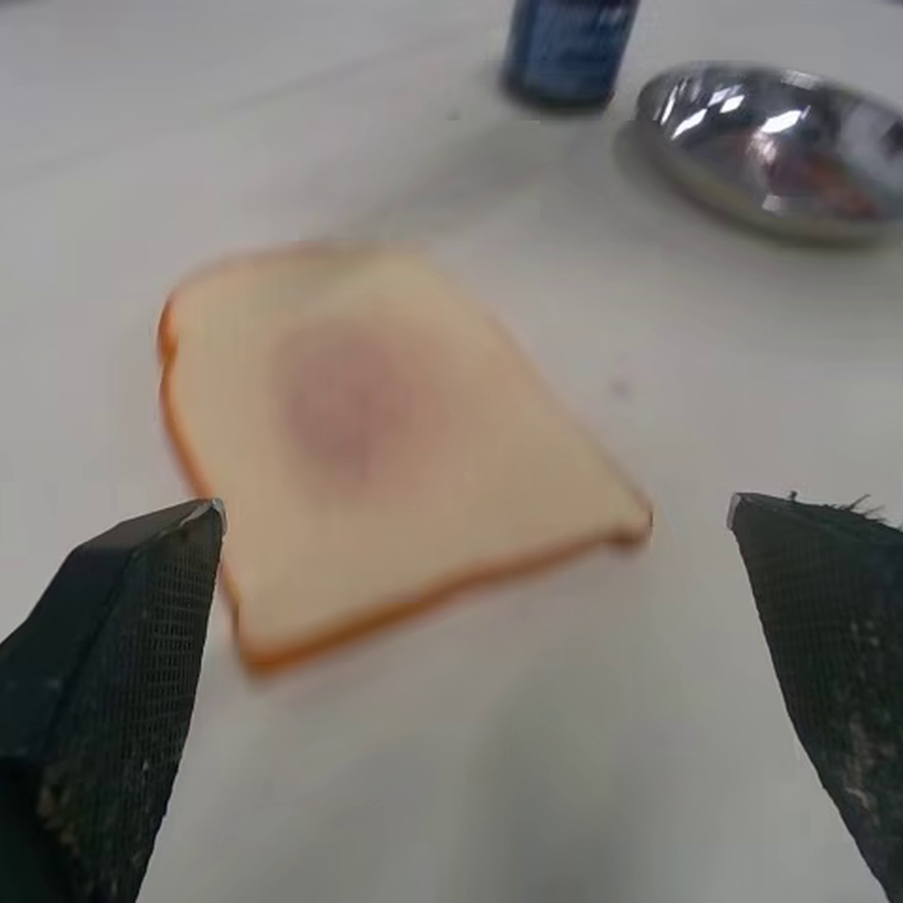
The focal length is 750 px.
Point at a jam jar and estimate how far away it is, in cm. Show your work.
Location: (569, 44)
Opposite edges: (505, 56), (621, 56)
Apparent size = 621 - 505 = 116 px
True size ≈ 5.4 cm
Depth = focal length · true size / apparent size = 750 · 5.4 / 116 = 34.9 cm
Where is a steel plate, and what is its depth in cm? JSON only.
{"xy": [800, 147], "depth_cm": 35.1}
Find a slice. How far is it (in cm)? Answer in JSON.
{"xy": [380, 443], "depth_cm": 20.2}
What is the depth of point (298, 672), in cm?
16.6
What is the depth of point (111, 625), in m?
0.066
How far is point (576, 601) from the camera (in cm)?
18.3
